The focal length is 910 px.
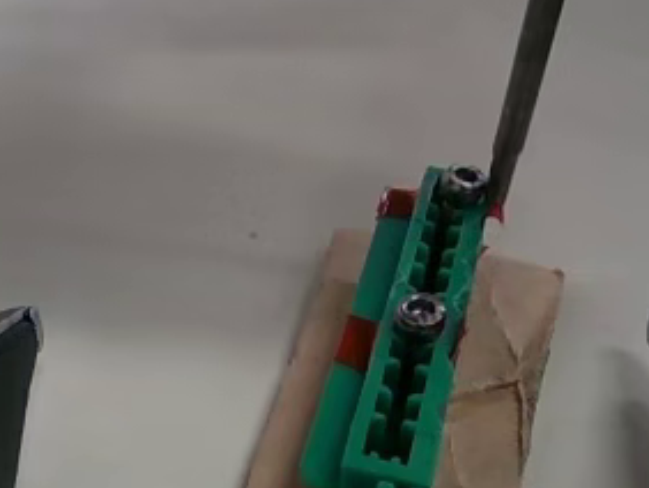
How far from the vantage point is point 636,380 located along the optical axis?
106 mm

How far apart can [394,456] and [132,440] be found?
0.03 meters

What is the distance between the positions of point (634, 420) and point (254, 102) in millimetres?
73

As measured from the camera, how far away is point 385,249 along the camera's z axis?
0.10 m

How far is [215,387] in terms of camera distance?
0.339 feet

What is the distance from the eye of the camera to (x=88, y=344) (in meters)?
0.11

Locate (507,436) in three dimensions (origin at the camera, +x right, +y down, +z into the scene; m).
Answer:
(0.019, 0.020, 0.097)

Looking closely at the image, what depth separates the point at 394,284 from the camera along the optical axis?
96mm

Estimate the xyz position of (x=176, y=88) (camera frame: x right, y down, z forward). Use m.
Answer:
(-0.023, -0.025, 0.143)

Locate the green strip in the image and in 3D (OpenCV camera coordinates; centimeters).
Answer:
[406, 362], at (0.8, 1.2, 9.2)

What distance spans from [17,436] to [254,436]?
0.084 feet

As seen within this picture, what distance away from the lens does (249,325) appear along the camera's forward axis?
11.0 cm

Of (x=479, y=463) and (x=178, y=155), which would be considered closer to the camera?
(x=479, y=463)

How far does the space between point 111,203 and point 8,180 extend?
0.02 meters

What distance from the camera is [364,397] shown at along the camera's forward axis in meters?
0.09

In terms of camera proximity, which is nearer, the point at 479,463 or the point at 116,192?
the point at 479,463

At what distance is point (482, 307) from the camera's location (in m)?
0.11
